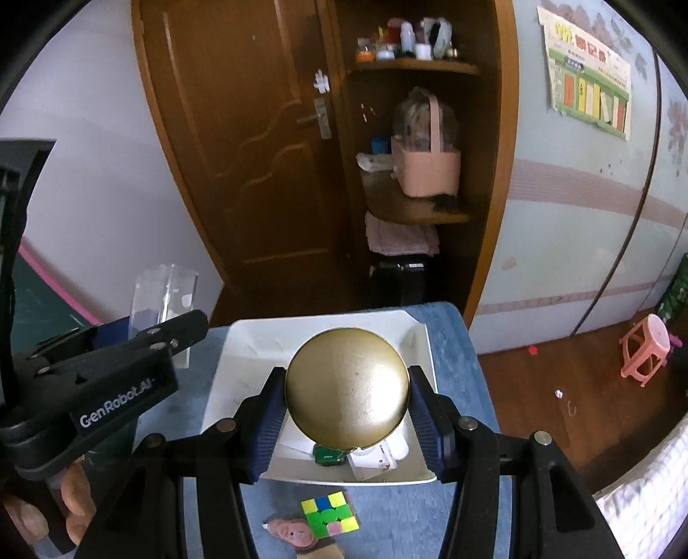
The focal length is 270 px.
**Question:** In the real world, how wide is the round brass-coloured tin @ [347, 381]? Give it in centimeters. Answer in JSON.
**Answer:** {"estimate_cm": 4.9}

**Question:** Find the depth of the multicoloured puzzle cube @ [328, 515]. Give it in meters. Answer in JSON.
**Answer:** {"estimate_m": 0.236}

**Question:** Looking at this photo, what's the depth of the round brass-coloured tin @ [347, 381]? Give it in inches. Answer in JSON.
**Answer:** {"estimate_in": 3.8}

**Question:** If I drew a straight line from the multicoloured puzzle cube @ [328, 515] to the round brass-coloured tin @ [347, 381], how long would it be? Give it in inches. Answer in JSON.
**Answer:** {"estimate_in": 10.2}

